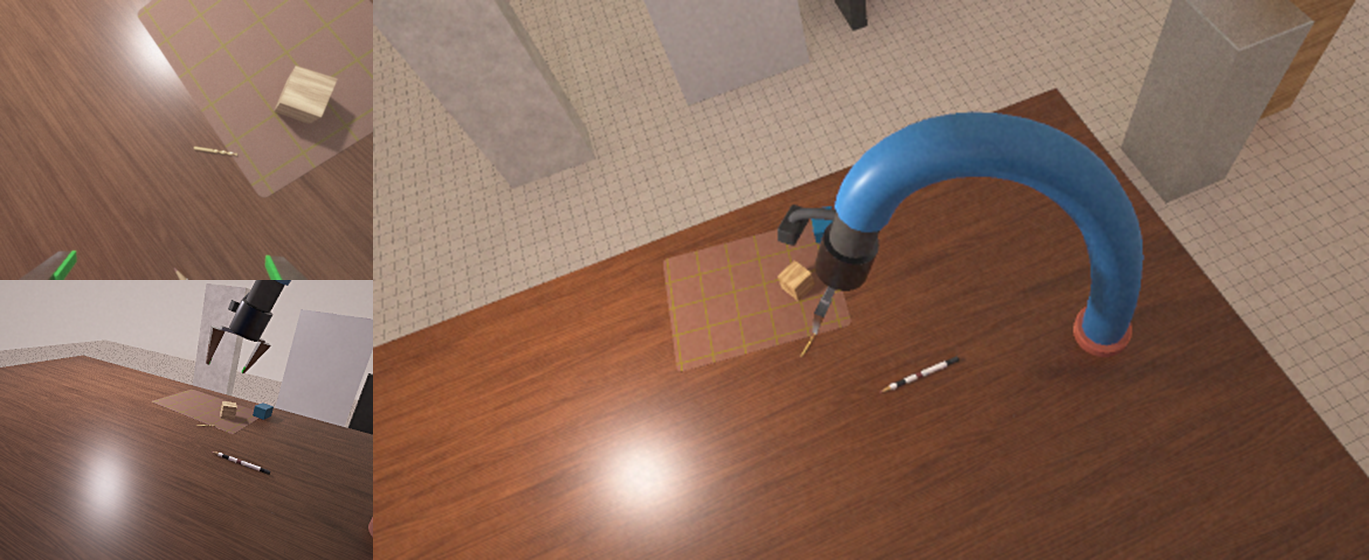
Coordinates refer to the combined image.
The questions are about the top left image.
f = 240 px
Give me the depth of the point at (x=156, y=221). -> 309 mm
I want to know how far the cube at (x=305, y=95) is from the camera. -> 248 mm
Work out whether the point at (x=64, y=21) or the point at (x=256, y=134) is the more distant one. -> the point at (x=64, y=21)
Distance of the point at (x=101, y=113) from the lens? -> 341 mm
From the camera, how far is the point at (x=65, y=38)? -> 366 mm
depth from camera for the point at (x=98, y=66) -> 350 mm
